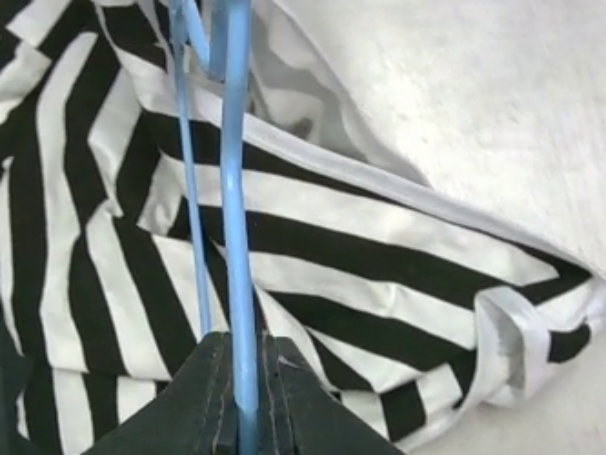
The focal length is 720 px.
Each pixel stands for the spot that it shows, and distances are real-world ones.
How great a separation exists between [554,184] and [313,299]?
0.476 ft

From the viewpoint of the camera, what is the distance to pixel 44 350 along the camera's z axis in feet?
1.134

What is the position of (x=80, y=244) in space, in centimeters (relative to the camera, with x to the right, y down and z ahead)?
(-11.1, 0.9, 35.1)

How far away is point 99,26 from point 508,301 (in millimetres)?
264

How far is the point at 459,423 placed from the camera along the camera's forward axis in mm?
376

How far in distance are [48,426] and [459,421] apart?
0.696 ft

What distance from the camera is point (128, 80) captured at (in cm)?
36.9

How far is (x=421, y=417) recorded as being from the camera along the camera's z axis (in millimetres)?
344

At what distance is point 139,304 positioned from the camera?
33.5 centimetres

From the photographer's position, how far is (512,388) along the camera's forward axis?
362 millimetres

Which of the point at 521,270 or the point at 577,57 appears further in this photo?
the point at 577,57

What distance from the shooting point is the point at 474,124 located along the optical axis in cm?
40.4

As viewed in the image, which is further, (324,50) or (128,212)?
(324,50)

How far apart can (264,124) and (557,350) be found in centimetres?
18.1

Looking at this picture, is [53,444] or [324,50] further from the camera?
[324,50]

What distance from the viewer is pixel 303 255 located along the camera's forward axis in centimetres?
36.7

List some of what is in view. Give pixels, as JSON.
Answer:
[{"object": "blue hanger", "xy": [237, 90]}]

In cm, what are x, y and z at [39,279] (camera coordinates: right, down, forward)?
(-13.3, 2.6, 35.3)
